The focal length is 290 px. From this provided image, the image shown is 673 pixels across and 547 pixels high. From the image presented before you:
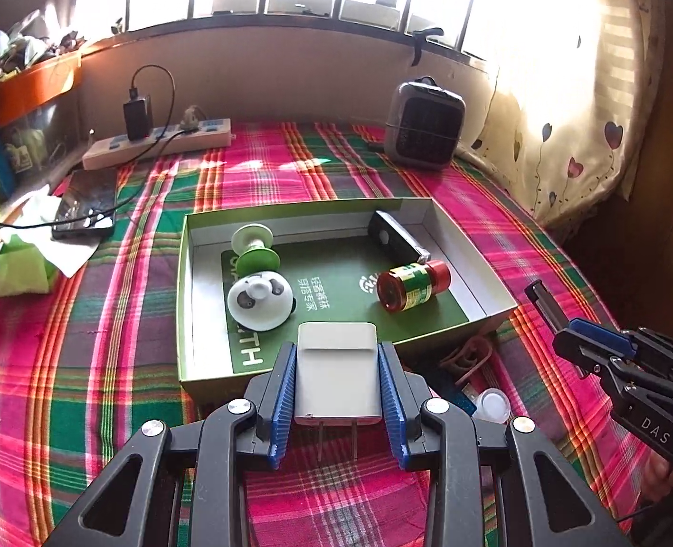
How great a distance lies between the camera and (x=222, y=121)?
40.8cm

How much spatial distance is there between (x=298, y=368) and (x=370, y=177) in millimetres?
323

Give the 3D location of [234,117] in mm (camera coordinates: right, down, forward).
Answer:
(-199, -307, 490)

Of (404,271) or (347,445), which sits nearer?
(347,445)

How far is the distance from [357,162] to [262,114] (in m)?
0.248

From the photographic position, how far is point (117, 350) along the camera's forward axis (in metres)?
0.159

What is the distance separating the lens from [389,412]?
8.5 centimetres

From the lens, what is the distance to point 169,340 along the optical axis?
0.174 meters

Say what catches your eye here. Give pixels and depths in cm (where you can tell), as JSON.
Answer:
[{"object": "green tray", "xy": [183, 294]}, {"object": "worktop", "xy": [74, 402]}, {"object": "white charger", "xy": [337, 370], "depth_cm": 10.3}]

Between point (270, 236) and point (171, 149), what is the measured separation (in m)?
0.283

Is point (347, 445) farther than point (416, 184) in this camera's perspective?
No

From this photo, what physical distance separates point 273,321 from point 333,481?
10.9cm

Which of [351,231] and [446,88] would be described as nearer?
[351,231]

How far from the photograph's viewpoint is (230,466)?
0.174 ft

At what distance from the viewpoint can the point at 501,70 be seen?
0.443 metres

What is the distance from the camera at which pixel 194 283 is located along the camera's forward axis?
20.9cm

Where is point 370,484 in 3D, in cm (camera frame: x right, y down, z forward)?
(1.9, 11.9, 13.3)

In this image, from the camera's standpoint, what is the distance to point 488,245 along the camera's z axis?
0.314 metres
